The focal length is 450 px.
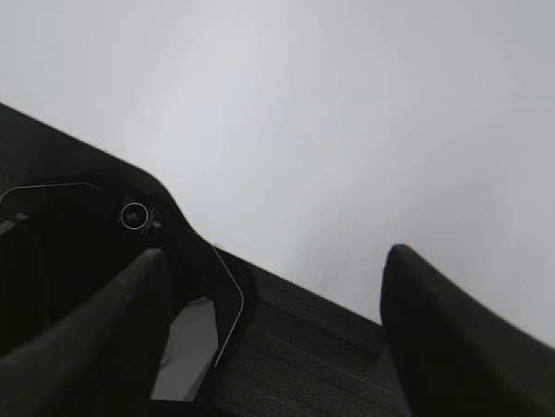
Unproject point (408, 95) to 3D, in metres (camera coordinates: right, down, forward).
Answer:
(0.082, -0.071, 0.280)

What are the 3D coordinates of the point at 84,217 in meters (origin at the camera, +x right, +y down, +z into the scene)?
(-0.342, 0.016, 0.809)

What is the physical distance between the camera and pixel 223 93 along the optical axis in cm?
28.0

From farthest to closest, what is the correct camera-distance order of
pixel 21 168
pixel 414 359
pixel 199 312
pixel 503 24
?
pixel 21 168 → pixel 199 312 → pixel 503 24 → pixel 414 359

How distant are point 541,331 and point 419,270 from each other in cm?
23.3

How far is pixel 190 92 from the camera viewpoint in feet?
0.920

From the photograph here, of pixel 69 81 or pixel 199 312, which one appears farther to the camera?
pixel 199 312

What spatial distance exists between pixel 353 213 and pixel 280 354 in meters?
0.720

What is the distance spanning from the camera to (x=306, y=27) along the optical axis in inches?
10.98

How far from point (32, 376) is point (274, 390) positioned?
942mm

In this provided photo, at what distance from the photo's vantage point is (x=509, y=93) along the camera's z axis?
0.279 meters

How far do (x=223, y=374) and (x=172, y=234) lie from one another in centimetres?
32.0

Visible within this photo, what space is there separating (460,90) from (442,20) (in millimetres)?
45

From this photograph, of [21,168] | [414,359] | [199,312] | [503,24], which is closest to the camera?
[414,359]

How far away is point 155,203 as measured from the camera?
0.824 meters

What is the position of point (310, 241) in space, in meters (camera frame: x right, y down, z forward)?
(0.020, 0.021, 0.283)

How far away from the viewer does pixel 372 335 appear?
0.936m

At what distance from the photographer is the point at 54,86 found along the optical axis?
0.281 m

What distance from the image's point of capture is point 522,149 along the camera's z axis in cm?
28.0

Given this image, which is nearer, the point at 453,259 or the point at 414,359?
the point at 414,359

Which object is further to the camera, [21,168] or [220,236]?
[21,168]

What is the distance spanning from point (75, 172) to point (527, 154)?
0.850 metres

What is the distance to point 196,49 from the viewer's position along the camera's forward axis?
280 millimetres
